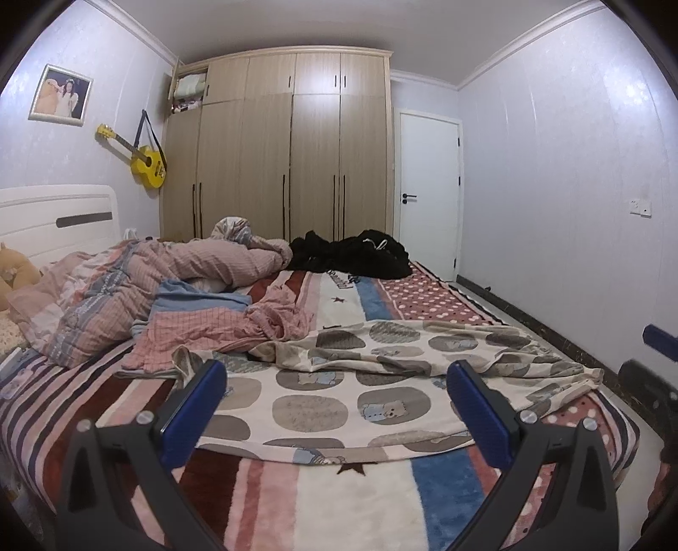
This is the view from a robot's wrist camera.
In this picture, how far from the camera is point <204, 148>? Estimated at 187.7 centimetres.
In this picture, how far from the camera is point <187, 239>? Estimated at 208.8 centimetres.
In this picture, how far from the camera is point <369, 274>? Estimated at 114.0 centimetres.
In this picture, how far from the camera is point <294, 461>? Estimated at 27.0 centimetres.
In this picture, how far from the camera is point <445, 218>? Estimated at 282.1 centimetres.
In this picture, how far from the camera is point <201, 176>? Estimated at 194.9 centimetres.
